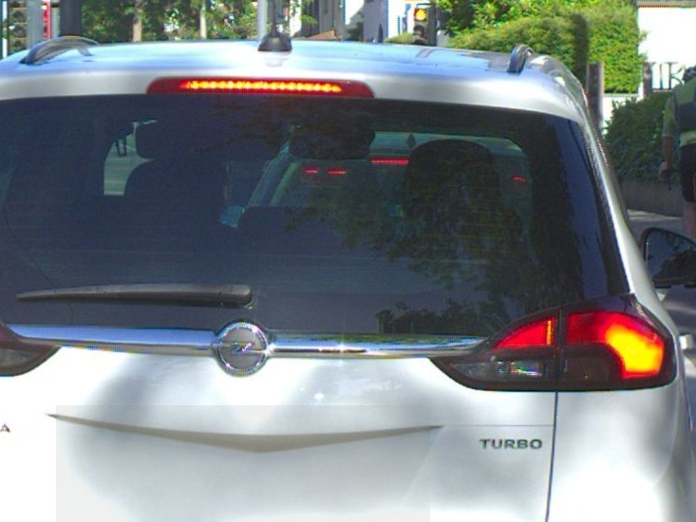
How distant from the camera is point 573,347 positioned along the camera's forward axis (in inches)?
248

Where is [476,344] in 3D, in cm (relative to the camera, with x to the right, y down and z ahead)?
(24, 16, 627)

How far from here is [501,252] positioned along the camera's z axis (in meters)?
6.32

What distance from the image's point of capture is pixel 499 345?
627 cm

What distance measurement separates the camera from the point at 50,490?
6319 mm

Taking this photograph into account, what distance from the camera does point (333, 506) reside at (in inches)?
251

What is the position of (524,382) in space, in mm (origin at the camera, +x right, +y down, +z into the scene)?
(341, 232, 6332)

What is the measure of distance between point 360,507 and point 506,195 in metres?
0.68

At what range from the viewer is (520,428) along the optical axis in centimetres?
625

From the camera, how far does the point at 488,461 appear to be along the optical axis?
629 cm

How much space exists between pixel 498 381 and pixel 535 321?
134mm

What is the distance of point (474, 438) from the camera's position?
622 centimetres

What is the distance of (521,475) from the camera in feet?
20.6

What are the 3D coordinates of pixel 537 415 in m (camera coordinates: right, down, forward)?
(0.36, 0.29, 6.23)

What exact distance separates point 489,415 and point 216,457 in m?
0.55
